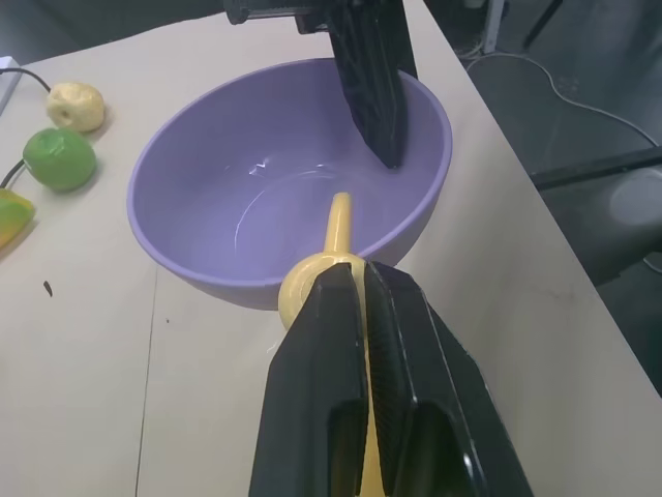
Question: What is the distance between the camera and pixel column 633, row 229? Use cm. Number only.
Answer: 44

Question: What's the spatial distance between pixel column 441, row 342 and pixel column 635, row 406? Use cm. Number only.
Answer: 28

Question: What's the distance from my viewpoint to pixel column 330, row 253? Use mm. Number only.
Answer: 110

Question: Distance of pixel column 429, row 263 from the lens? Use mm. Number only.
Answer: 345

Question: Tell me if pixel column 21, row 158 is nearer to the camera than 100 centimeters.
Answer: yes

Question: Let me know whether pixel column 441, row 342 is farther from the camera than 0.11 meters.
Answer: no

